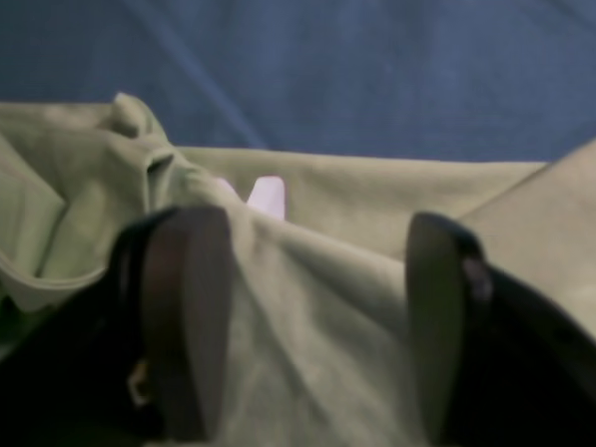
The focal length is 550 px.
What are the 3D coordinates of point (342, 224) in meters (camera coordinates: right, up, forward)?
(0.017, -0.001, 0.202)

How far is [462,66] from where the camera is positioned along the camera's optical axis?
21.7cm

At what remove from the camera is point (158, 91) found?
9.46 inches

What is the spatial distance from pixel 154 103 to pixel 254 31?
0.170 ft

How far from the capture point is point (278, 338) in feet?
0.562

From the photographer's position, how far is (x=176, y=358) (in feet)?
0.272

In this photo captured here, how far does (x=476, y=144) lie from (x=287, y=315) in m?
0.097

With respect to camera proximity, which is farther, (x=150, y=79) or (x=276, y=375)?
(x=150, y=79)

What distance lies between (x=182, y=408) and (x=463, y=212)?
13.7 centimetres

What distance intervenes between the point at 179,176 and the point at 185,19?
0.090 m

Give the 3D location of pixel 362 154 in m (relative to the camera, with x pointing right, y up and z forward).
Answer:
(0.025, 0.026, 0.213)

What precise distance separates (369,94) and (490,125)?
0.157ft

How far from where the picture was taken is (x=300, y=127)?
0.729ft

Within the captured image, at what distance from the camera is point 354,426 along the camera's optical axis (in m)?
0.164

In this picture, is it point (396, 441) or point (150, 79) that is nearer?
point (396, 441)

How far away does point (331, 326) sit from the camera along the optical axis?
173mm

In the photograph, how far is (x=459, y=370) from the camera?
8.1 centimetres

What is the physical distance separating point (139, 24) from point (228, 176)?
8.9 cm

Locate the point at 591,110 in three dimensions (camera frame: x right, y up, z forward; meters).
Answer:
(0.107, 0.041, 0.201)

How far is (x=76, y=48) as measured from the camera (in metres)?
0.257
